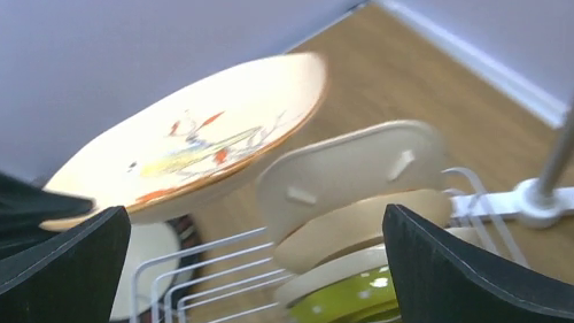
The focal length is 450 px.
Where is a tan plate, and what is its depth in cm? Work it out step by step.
Location: (349, 229)
Edge pixels: (273, 256), (448, 197)
Size in pixels = sqrt((448 - 273)^2 + (256 - 197)^2) = 185 px
Real size ≈ 18.1 cm
Distance from the camera = focal length * real size / size in pixels = 450 * 18.1 / 185 = 44.0 cm
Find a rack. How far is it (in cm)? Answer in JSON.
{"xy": [226, 321], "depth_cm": 57.6}
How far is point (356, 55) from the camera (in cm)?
80.6
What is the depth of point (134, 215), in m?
0.21
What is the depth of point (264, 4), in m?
0.82
